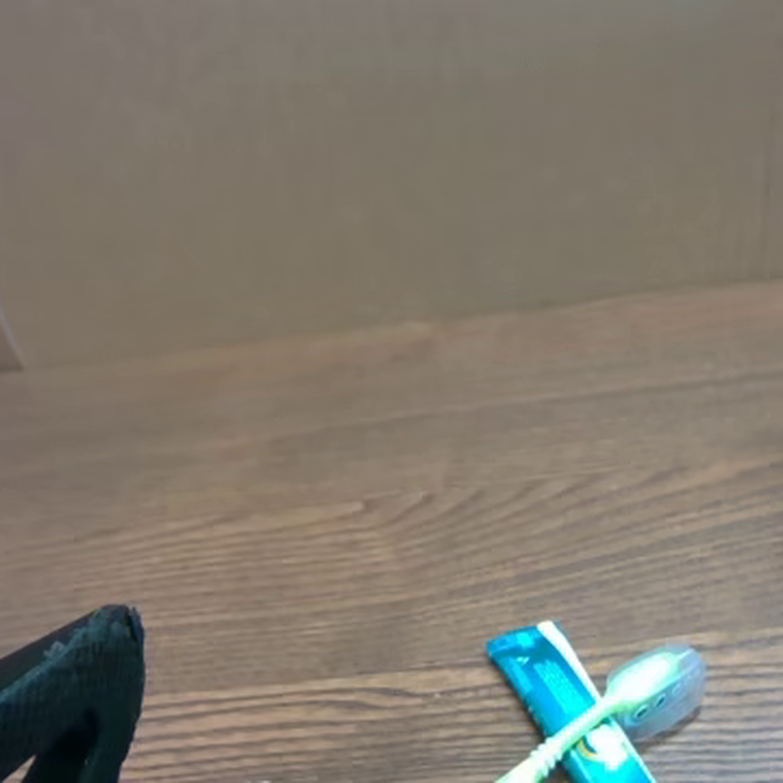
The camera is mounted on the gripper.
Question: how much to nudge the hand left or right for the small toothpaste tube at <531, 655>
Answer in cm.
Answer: right: 1.6 centimeters

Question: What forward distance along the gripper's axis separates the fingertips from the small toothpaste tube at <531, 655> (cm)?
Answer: 14.0 centimeters

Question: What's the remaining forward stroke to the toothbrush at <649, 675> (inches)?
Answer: 4.6 inches

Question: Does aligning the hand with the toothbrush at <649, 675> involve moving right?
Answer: yes

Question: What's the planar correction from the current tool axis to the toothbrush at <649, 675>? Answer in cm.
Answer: right: 5.8 centimeters / down: 13.6 centimeters

